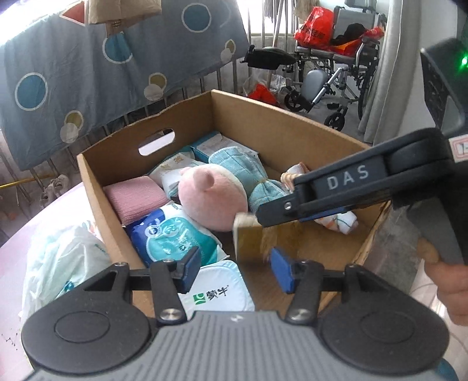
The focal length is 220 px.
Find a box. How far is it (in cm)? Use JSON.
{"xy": [285, 139], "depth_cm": 33.3}
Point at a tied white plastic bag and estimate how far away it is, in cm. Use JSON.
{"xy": [65, 257], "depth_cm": 17.4}
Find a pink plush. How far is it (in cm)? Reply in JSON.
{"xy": [212, 195], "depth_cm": 23.7}
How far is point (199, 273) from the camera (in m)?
0.19
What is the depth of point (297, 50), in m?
1.18
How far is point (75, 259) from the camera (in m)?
0.18
